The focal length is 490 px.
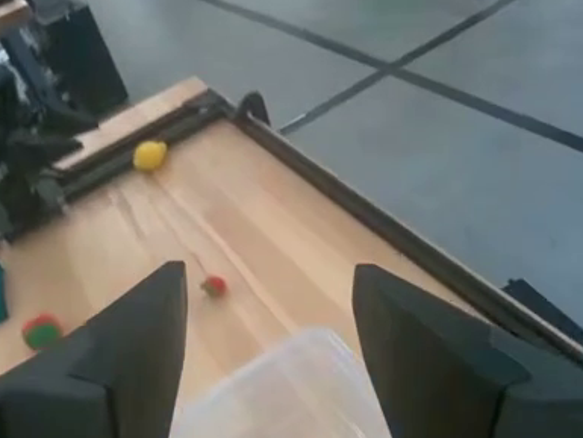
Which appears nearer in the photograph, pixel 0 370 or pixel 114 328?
pixel 114 328

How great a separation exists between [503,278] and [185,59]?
7.434ft

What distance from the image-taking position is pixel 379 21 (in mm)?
2866

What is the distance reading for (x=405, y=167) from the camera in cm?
198.1

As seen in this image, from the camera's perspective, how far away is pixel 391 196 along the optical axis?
1.888 metres

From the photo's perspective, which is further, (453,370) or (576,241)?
(576,241)

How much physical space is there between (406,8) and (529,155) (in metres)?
1.424

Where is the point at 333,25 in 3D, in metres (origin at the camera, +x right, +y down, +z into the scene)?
(0.244, -1.157, 2.942)

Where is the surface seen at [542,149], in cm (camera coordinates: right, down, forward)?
(92.3, -26.0, 192.9)

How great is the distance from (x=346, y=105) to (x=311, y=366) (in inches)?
78.95

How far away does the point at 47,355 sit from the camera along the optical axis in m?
0.062

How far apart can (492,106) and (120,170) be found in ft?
5.931

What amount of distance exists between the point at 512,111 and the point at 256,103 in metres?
1.629

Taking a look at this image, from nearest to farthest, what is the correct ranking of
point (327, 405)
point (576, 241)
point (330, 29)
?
point (327, 405), point (576, 241), point (330, 29)

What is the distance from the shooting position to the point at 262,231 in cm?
65.4

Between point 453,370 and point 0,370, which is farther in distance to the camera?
point 0,370

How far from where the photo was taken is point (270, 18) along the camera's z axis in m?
3.194

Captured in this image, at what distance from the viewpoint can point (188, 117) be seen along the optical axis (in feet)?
2.808

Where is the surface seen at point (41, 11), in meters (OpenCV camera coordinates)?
(-1.293, -1.077, 2.365)

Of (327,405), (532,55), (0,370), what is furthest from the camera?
(532,55)

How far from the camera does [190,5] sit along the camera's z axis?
3606mm

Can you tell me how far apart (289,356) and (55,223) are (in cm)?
49.1

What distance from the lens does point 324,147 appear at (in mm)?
2153
